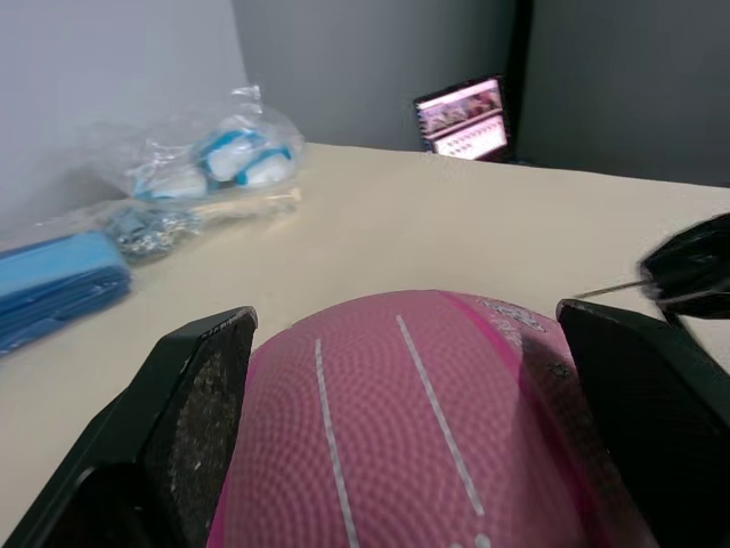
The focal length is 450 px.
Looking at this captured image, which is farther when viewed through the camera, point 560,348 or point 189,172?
point 189,172

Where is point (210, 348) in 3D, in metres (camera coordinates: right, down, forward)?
(-0.026, 0.012, 0.075)

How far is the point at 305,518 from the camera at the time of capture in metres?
0.07

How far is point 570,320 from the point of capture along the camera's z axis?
0.09 m

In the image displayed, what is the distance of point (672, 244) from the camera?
0.19 metres

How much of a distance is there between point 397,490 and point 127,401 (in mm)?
44

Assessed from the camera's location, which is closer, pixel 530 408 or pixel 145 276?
pixel 530 408

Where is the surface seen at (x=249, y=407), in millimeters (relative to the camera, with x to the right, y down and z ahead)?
(-25, 29, 98)

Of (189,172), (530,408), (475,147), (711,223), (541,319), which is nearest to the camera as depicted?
(530,408)

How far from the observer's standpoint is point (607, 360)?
7.9 centimetres

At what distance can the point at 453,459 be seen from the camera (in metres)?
0.08

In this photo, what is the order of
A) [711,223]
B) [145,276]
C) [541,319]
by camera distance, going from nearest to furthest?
[541,319]
[711,223]
[145,276]

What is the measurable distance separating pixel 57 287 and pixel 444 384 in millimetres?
403

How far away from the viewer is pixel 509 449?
7.8 cm

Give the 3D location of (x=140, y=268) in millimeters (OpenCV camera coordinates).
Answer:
(-231, -7, 458)

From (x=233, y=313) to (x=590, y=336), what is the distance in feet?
0.23

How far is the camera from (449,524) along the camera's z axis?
0.232 ft

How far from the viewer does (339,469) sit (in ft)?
0.26

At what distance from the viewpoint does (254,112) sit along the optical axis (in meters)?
0.64

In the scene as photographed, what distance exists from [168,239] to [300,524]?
0.45 metres

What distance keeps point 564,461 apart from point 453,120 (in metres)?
0.98

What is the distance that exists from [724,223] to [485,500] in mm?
172
